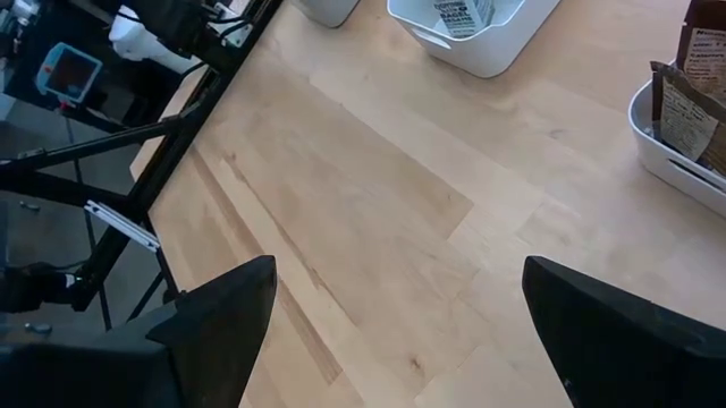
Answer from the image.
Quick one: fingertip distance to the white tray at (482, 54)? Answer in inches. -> 12.6 in, roughly.
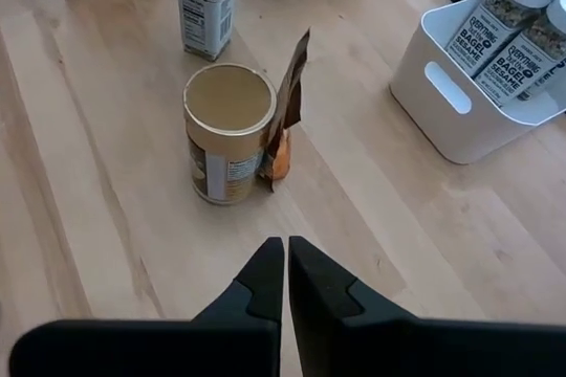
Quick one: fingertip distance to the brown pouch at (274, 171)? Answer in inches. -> 6.5 in, roughly.
